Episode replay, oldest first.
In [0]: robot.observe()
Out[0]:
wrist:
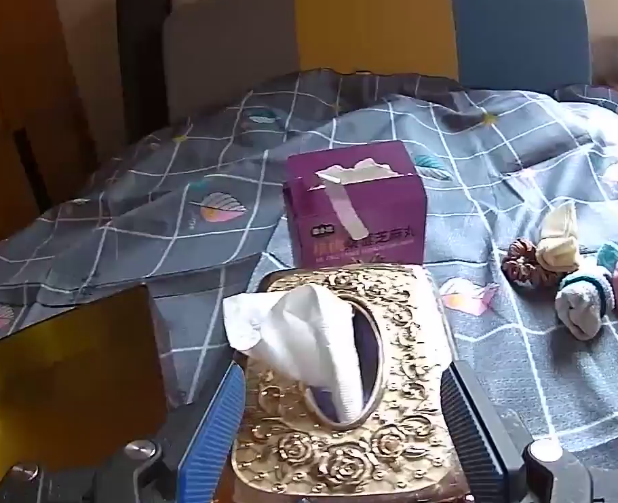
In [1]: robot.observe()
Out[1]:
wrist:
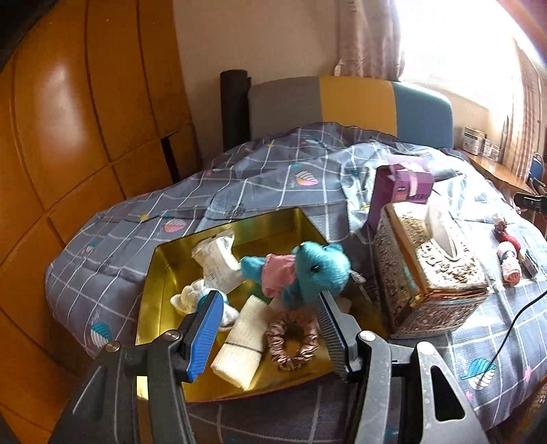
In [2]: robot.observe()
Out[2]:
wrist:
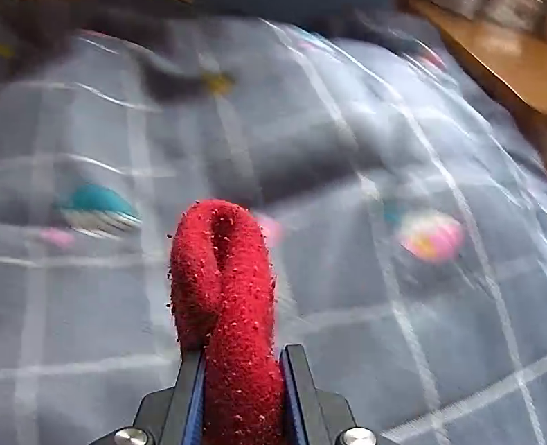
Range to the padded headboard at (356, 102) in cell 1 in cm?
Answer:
Estimated at 80.6 centimetres.
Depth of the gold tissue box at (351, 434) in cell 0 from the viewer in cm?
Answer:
That's 16.9 centimetres.
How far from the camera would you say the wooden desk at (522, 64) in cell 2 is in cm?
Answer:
81.7 centimetres.
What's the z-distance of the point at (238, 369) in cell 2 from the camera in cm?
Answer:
The point at (238, 369) in cell 2 sits about 9.2 centimetres away.
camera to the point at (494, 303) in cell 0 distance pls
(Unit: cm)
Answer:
Looks like 36.0 centimetres.
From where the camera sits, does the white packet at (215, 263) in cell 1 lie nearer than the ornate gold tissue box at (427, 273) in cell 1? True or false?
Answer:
False
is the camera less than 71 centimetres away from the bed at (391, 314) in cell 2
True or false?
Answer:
True
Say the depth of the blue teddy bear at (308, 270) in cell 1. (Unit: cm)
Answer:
I'd estimate 22.9 centimetres.
